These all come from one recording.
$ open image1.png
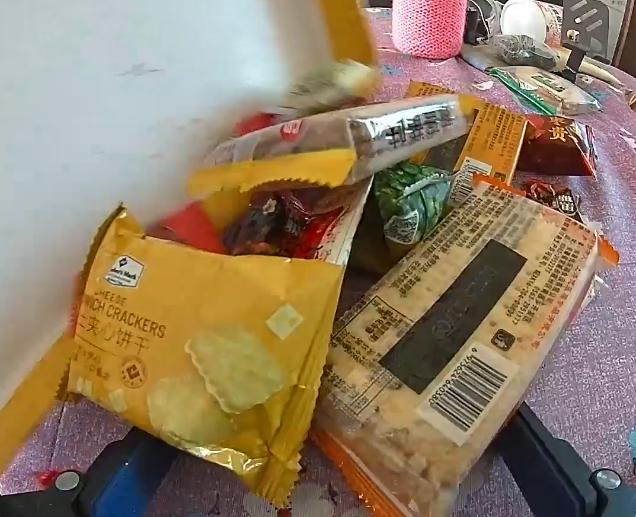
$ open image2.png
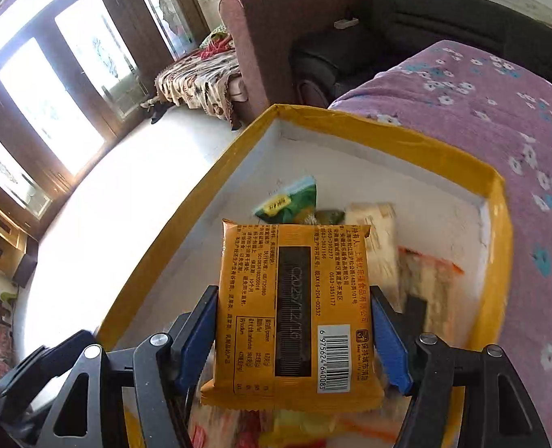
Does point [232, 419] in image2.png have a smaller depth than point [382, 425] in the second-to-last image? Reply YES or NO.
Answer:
NO
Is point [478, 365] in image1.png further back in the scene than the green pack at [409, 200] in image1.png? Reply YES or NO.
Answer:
NO
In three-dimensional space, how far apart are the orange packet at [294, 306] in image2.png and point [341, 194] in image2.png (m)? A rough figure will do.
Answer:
0.13
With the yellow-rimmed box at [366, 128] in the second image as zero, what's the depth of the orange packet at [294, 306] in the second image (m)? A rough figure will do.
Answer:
-0.10
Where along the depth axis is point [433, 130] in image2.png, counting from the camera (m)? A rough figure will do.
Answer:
0.21
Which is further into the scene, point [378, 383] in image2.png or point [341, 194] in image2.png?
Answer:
point [341, 194] in image2.png
